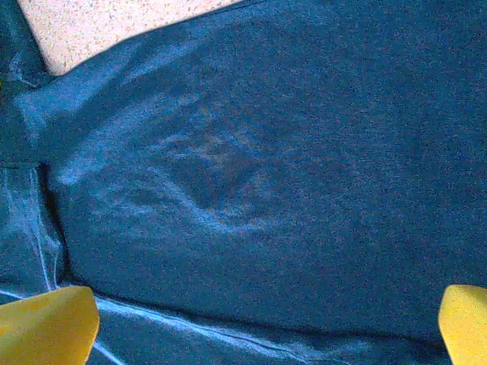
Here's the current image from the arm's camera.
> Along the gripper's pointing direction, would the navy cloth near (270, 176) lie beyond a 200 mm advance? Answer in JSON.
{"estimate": false}
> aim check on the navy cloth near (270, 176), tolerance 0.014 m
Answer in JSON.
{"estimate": false}
